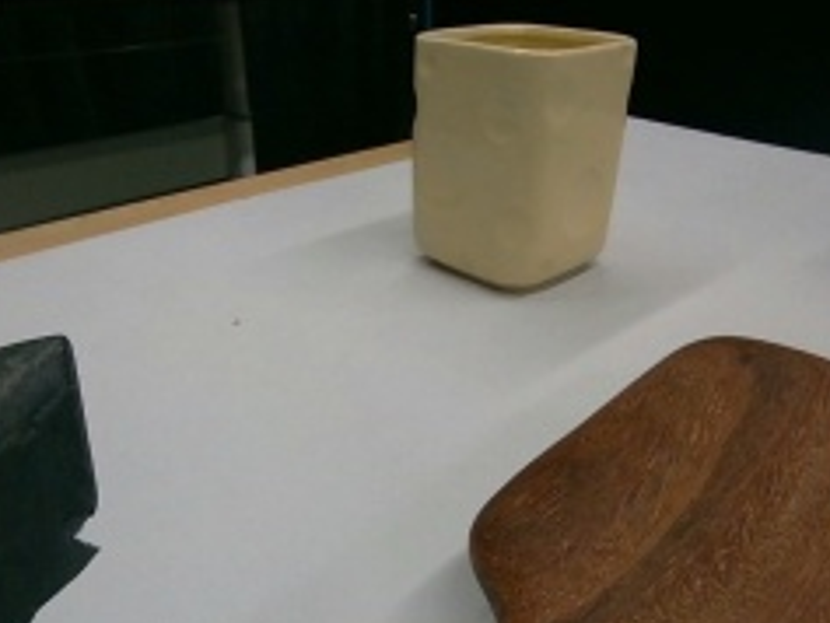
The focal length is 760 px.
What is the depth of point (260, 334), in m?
0.332
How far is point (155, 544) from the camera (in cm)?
22.1
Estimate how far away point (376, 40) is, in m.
2.110
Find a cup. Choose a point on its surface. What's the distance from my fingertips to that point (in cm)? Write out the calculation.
Where the fingertips would meet: pixel (481, 406), depth ≈ 11.2 cm
Cup: pixel (520, 85), depth ≈ 31.8 cm
Ahead = object depth - fingertip depth = 31.8 - 11.2 = 20.6 cm
Right of the fingertips ≈ 3.5 cm
Down from the fingertips ≈ -13.1 cm
Straight-line distance = √(ahead² + right² + down²) = √(20.6² + 3.5² + (-13.1)²) = 24.7 cm
